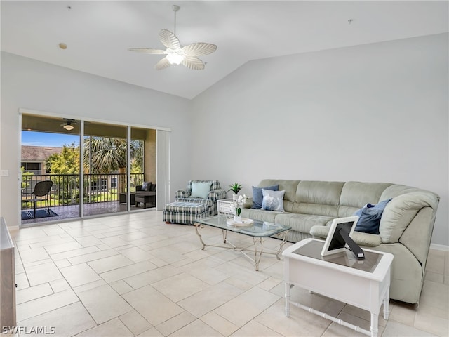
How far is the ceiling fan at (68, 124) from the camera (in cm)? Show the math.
Opposite edges: (60, 125), (73, 125)
Real size ≈ 30.0 cm
Size in the image = 73 − 60 = 13 px
Focal length ≈ 250 px
Distance from the camera = focal length × real size ÷ size in the image = 250 × 30.0 ÷ 13 = 576.9 cm
